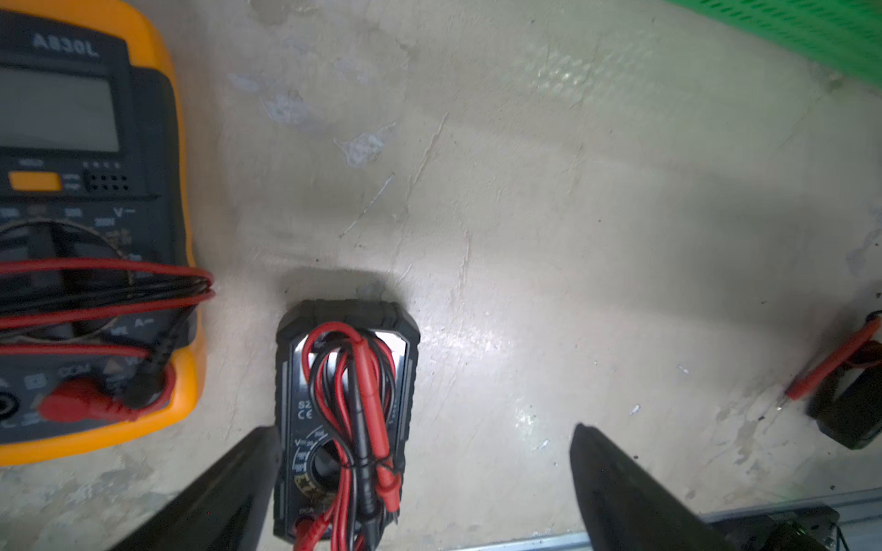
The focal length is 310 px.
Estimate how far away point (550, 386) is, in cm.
21.1
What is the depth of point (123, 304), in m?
0.10
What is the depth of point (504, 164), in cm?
16.6
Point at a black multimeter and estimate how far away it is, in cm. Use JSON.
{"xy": [291, 406], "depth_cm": 14.0}
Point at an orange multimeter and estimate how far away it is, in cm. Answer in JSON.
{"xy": [85, 239], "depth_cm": 10.1}
